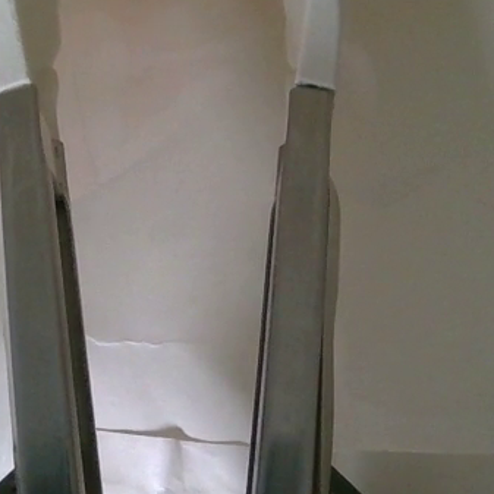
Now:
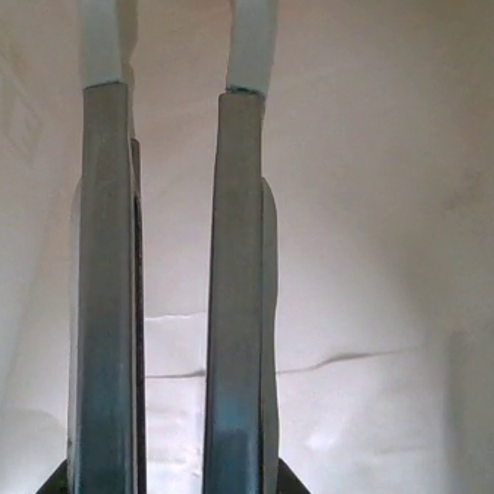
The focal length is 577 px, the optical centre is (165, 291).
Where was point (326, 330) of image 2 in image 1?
hidden
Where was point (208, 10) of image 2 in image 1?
out of view
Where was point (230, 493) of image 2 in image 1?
on the gripper
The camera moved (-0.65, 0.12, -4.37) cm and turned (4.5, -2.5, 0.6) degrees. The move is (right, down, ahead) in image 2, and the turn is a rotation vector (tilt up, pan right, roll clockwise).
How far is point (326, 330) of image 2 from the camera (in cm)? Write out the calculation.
Same point in image 1: hidden, so can't triangulate
Depth ≈ 23.5 cm
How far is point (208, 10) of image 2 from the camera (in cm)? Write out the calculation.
Same point in image 1: out of view, so can't triangulate
Depth ≈ 26.5 cm
